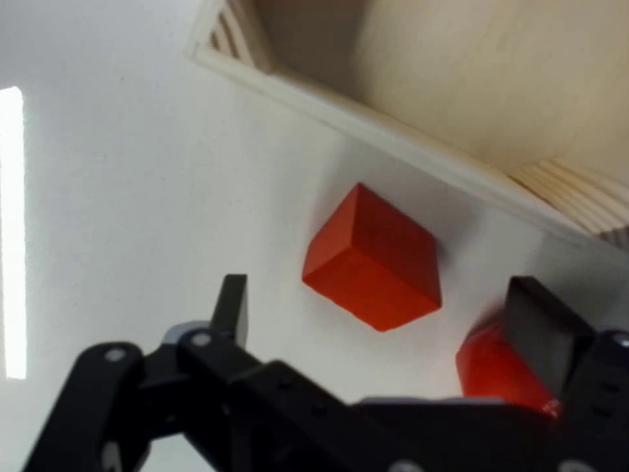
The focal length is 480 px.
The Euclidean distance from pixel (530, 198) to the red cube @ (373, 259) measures 2.3 in.
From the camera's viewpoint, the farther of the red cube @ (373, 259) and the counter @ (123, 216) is the counter.
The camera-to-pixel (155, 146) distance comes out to 7.0 in.
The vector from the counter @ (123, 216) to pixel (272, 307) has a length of 2.8 in.
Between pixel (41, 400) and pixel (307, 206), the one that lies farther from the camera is pixel (41, 400).
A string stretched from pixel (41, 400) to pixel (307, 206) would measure 6.4 in.
